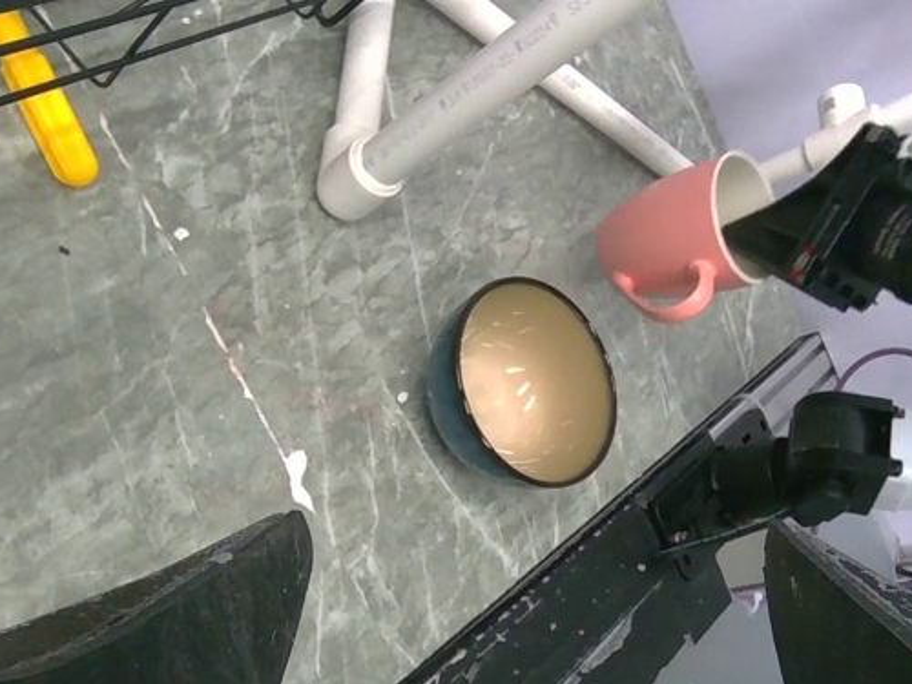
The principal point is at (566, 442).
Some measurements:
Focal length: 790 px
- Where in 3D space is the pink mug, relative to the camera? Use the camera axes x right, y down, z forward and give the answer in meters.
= 0.070, -0.126, 0.483
